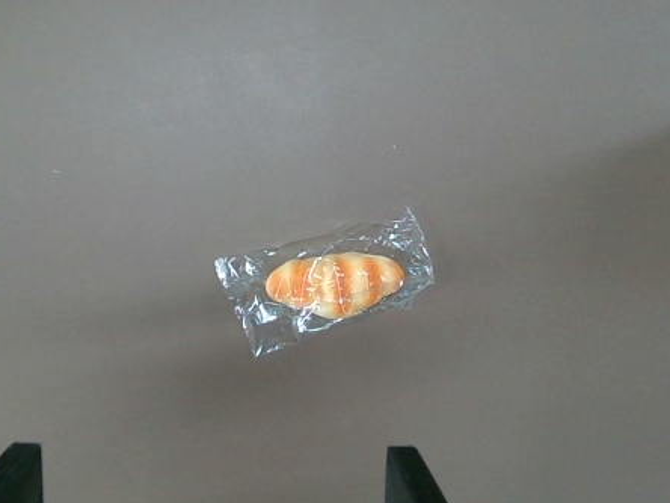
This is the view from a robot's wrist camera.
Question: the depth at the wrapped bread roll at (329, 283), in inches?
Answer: 22.5 inches

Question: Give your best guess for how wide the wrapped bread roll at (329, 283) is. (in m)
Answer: 0.065 meters

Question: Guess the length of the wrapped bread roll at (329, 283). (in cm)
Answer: 13.6 centimeters

